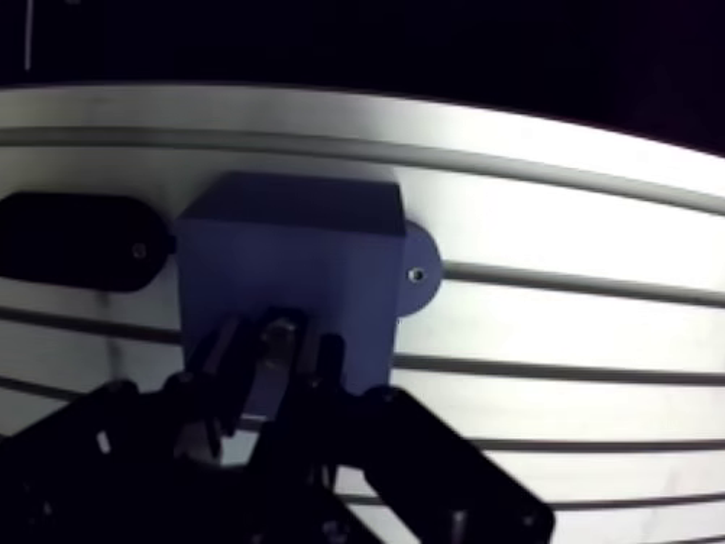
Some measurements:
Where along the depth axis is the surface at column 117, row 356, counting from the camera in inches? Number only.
10.8
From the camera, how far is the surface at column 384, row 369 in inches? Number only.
7.4
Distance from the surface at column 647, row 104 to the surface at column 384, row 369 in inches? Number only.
6.5
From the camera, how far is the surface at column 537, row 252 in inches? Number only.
9.6
